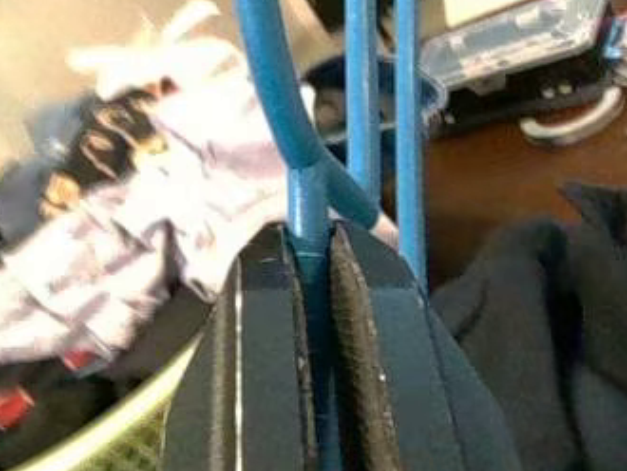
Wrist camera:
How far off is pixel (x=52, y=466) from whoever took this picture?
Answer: Roughly 0.331 m.
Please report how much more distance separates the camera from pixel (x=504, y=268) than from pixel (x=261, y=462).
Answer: Roughly 0.231 m.
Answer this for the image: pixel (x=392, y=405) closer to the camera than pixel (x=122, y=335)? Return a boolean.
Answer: True
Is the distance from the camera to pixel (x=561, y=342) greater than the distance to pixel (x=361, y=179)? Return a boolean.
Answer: True
